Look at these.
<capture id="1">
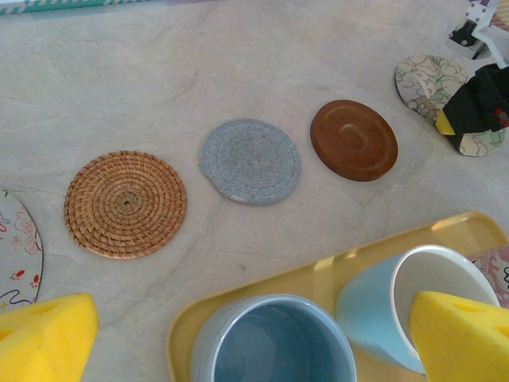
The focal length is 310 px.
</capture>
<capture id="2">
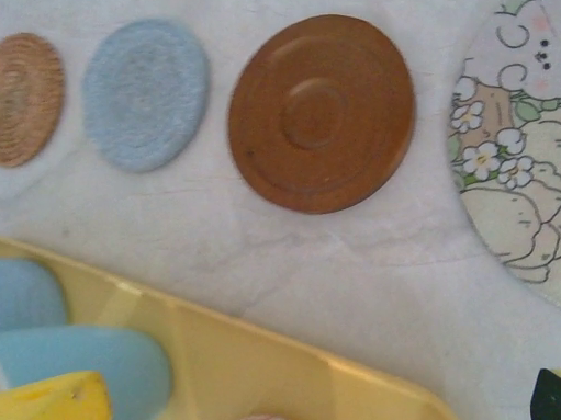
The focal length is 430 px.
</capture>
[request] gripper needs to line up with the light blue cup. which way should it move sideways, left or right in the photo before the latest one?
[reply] right
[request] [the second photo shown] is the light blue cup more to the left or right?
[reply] left
